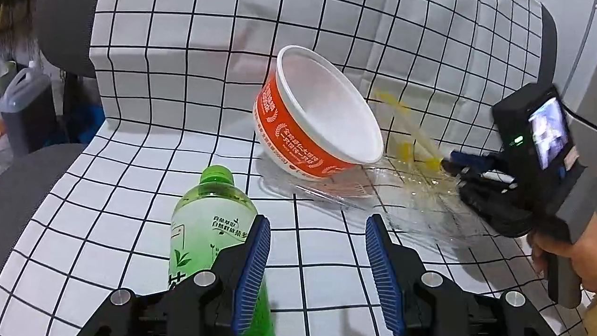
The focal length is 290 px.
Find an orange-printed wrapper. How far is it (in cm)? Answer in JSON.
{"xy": [283, 135], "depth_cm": 25.0}
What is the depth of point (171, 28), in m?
0.259
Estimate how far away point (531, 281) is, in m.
0.236
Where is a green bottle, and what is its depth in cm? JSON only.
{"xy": [212, 218], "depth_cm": 16.0}
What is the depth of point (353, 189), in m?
0.308
